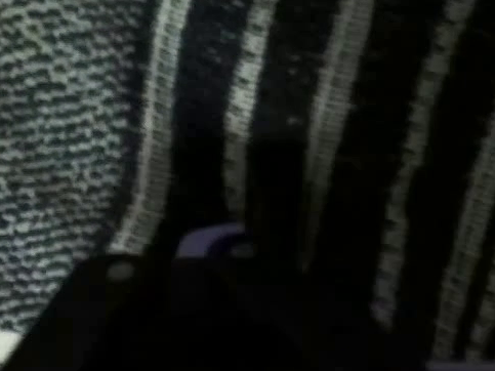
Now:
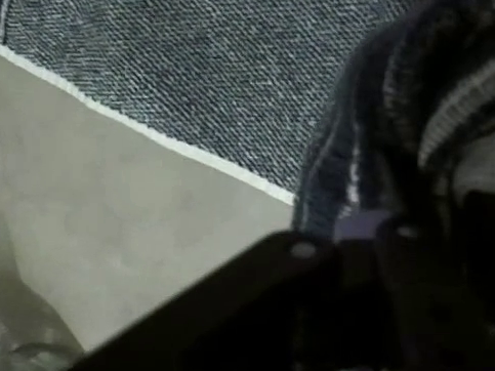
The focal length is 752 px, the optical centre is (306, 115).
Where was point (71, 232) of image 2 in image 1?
out of view
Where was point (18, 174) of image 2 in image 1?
out of view
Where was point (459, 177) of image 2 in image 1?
on the gripper
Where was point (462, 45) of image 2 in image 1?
moved
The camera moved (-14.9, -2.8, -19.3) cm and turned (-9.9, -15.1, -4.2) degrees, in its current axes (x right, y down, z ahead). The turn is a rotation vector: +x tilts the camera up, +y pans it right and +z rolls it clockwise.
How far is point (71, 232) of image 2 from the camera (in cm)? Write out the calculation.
Same point in image 1: out of view, so can't triangulate
Depth ≈ 50.9 cm
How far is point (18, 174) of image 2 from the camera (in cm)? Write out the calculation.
Same point in image 1: out of view, so can't triangulate
Depth ≈ 51.8 cm
